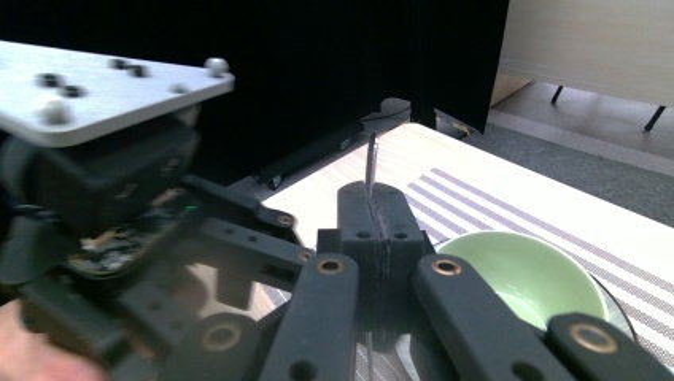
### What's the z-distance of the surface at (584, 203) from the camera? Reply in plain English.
Around 39.1 cm.

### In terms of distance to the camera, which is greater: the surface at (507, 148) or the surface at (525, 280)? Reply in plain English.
It's the surface at (507, 148).

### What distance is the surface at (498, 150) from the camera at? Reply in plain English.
Roughly 156.5 cm.

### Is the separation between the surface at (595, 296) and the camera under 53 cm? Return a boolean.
true

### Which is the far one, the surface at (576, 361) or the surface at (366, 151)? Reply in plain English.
Farther: the surface at (366, 151)

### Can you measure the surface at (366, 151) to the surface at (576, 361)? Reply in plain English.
Best guess: 51.1 cm.

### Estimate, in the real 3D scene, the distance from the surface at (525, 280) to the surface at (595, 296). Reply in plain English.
Around 6.0 cm, point to point.

